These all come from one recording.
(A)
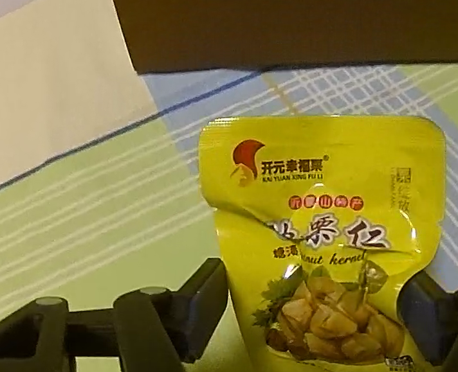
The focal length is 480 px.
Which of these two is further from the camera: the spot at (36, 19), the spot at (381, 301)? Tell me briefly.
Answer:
The spot at (36, 19) is the farther one.
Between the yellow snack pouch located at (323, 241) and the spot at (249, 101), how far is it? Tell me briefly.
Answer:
Best guess: 0.150 m.
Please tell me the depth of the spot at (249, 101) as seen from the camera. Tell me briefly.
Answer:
Approximately 0.279 m.
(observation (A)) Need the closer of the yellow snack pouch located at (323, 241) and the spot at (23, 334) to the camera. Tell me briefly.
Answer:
The spot at (23, 334) sits closer.
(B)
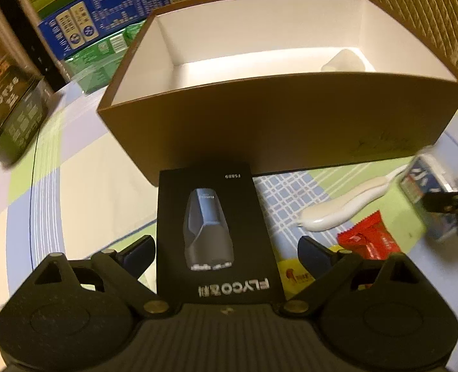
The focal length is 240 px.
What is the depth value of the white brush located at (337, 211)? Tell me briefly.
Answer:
That's 0.198 m.
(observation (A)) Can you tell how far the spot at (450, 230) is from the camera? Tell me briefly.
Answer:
Looks like 0.218 m.
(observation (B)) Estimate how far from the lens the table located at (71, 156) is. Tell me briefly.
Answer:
Close to 0.308 m.
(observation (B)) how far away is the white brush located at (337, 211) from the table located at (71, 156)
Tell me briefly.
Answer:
About 0.364 m.
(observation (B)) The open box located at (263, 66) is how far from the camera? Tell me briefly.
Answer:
The depth is 0.331 m.
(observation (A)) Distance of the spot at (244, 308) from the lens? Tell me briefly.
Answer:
The depth is 0.150 m.
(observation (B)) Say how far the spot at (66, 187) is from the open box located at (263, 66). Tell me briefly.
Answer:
It comes to 0.342 m.
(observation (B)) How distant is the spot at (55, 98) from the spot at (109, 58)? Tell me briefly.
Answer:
Roughly 0.207 m in a straight line.
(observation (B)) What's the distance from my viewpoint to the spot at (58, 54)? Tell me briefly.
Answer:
Approximately 0.290 m.
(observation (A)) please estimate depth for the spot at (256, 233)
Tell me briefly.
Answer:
0.152 m from the camera.
